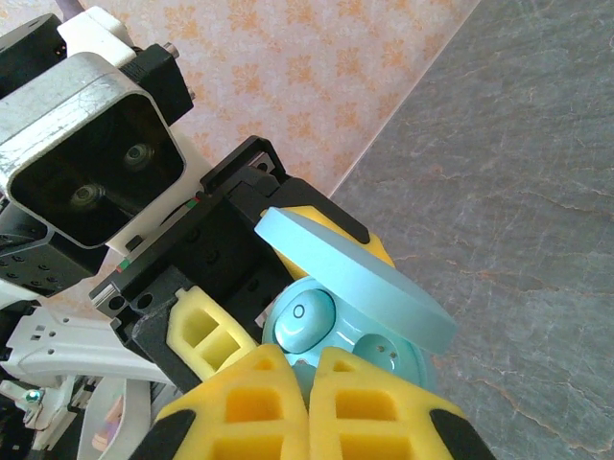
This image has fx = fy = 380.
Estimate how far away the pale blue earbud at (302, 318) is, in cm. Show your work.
Physical span ≈ 1.5 cm
Edge pixels: (288, 304), (322, 338)
Apparent span = √((322 - 288)² + (338 - 304)²) = 48 px
Depth = focal length × physical span / apparent span = 380 × 1.5 / 48 = 11.9 cm
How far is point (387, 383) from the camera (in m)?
0.072
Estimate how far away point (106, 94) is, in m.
0.095
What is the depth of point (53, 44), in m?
0.164
